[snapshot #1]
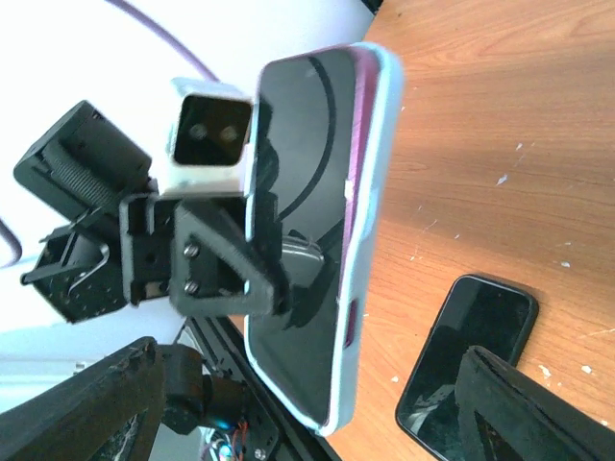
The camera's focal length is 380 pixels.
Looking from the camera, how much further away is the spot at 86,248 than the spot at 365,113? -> Something like 16.5cm.
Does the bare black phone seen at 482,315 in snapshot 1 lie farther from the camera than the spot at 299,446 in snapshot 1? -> No
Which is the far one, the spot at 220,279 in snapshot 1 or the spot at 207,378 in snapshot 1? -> The spot at 207,378 in snapshot 1 is further.
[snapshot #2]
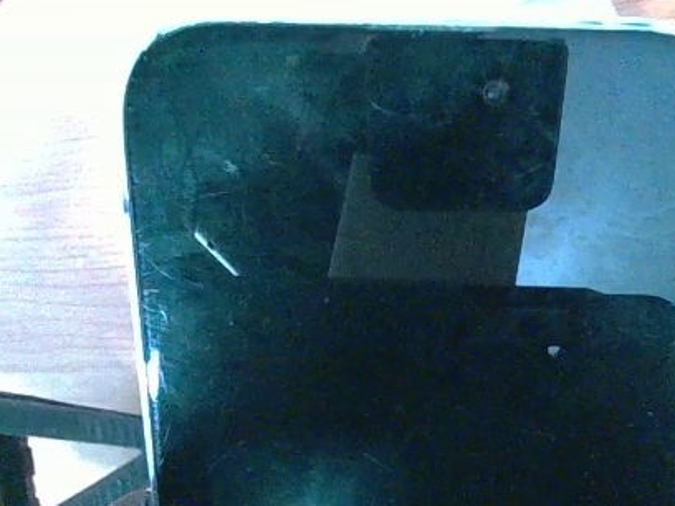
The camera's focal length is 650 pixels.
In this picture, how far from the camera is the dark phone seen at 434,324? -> I'd say 7.9cm.
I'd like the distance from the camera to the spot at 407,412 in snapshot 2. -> I'd say 8.1cm.
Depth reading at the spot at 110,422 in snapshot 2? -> That's 22.9cm.
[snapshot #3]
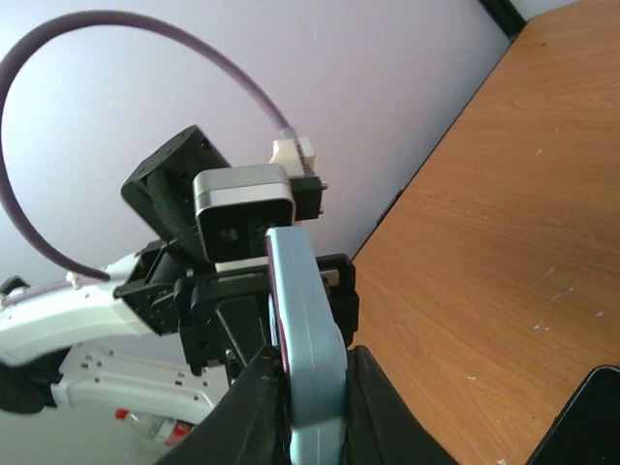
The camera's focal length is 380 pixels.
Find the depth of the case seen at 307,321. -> I'd estimate 8.2cm.
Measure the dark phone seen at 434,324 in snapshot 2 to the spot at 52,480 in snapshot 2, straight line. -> It comes to 30.7cm.
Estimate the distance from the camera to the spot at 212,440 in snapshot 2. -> It's 8.5cm away.
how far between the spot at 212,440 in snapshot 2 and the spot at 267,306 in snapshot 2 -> I get 2.0cm.
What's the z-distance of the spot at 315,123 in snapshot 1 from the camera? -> Depth: 13.7cm.
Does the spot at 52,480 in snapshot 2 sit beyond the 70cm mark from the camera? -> No
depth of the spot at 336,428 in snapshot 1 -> Its depth is about 14.4cm.
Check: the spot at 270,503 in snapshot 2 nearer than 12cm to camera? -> Yes
